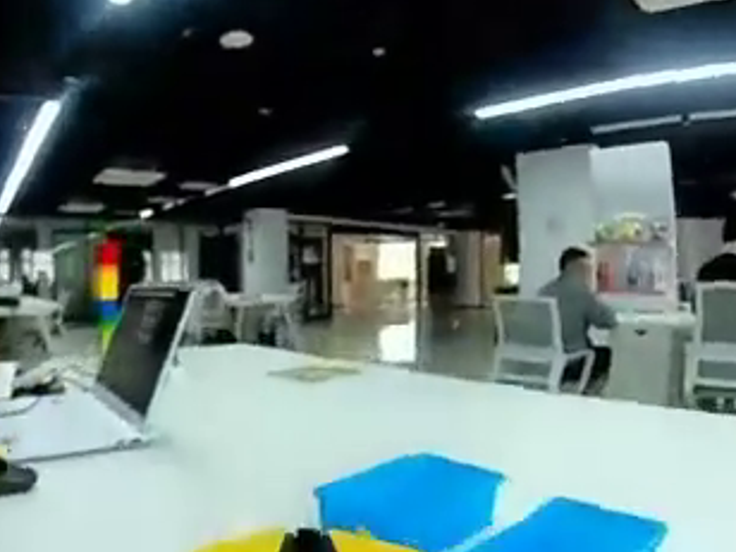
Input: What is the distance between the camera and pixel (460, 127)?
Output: 450 cm
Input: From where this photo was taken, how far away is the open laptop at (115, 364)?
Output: 88 cm
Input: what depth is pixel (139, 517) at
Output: 45 cm
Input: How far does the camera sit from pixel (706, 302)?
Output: 201 cm
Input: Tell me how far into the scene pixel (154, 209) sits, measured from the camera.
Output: 524 cm
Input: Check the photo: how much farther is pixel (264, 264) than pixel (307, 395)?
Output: 392 cm
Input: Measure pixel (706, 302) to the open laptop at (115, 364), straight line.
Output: 239 cm
